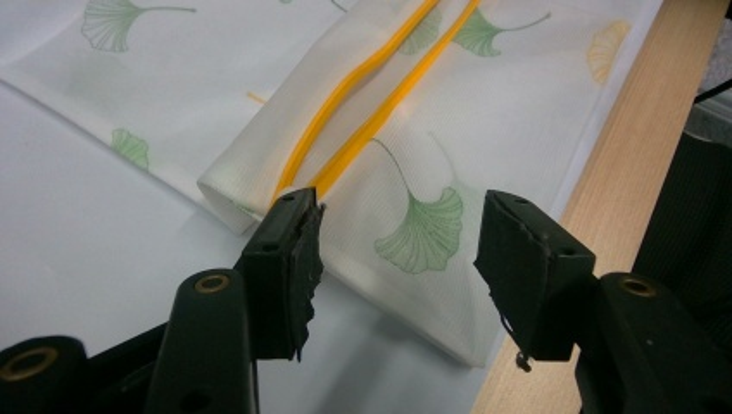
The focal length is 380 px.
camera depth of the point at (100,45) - 0.211 metres
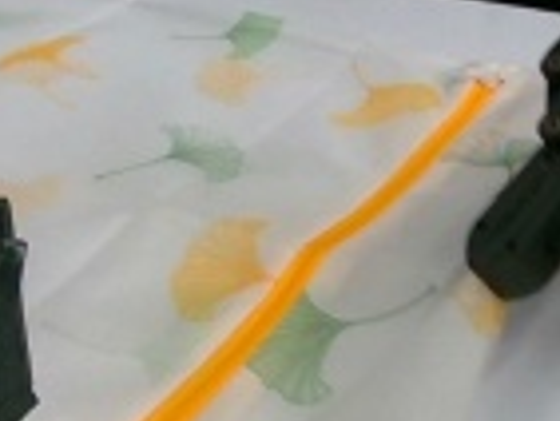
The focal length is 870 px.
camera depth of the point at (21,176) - 0.358 metres
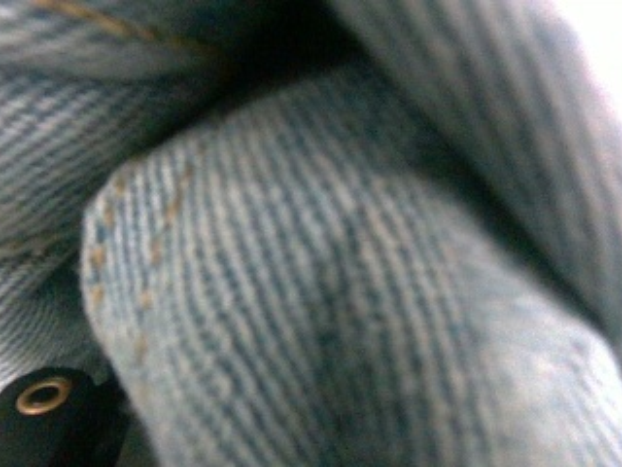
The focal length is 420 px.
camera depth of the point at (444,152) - 0.063 metres
